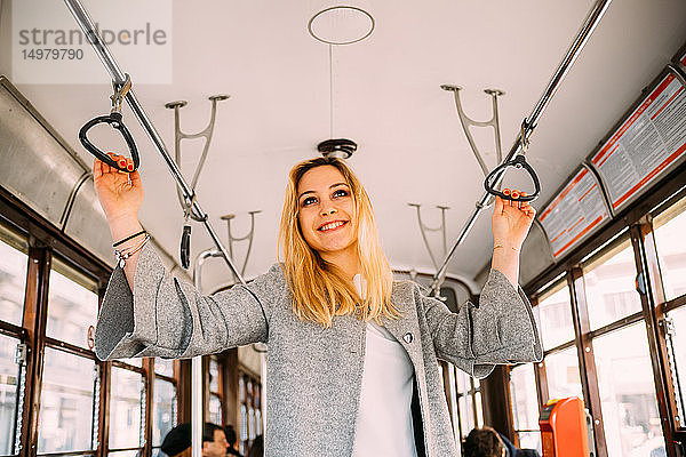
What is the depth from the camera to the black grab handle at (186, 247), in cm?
264.1
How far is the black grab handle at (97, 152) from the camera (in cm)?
141.4
